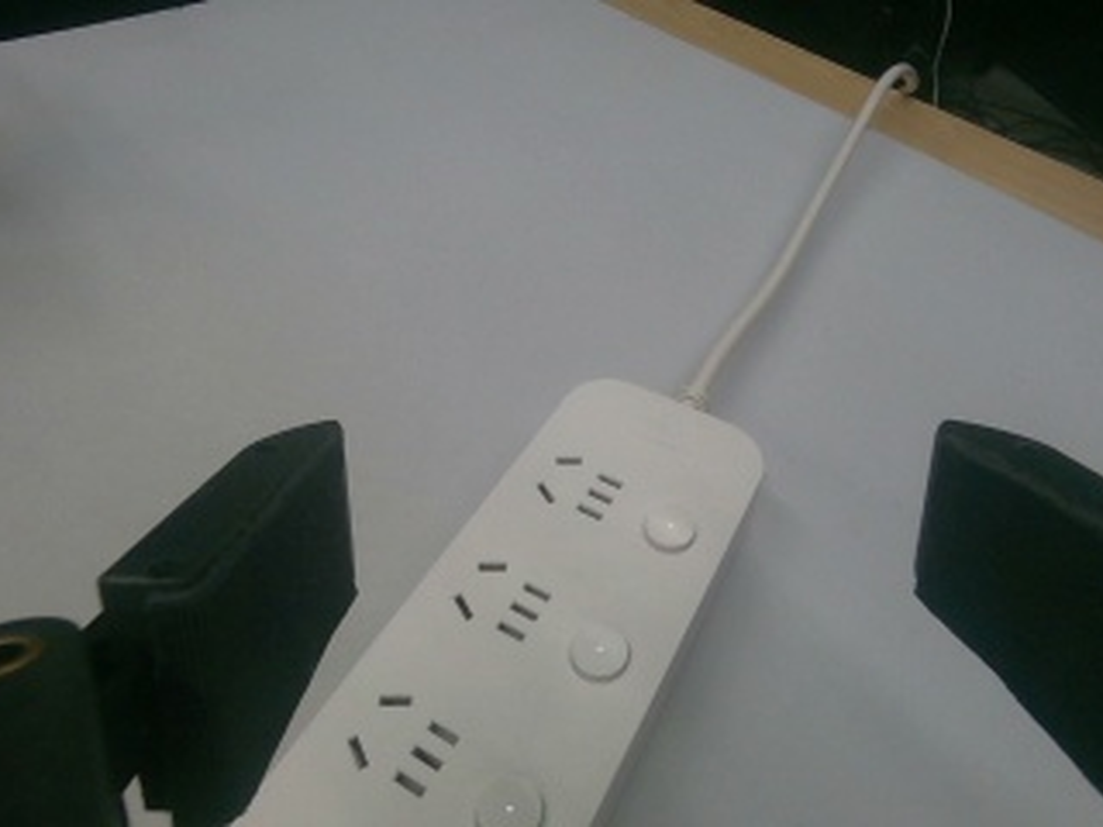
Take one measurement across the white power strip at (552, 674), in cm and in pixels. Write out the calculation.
True size ≈ 6.7 cm
Opposite edges: (426, 575), (635, 739)
Apparent size = sqrt((635 - 426)^2 + (739 - 575)^2) = 266 px
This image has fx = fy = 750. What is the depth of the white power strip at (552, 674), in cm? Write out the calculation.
Distance = focal length * true size / apparent size = 750 * 6.7 / 266 = 18.9 cm
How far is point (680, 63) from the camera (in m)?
0.479
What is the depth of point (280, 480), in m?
0.081
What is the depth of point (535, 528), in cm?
21.0
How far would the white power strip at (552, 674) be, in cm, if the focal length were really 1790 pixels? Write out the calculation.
Distance = focal length * true size / apparent size = 1790 * 6.7 / 266 = 45.1 cm
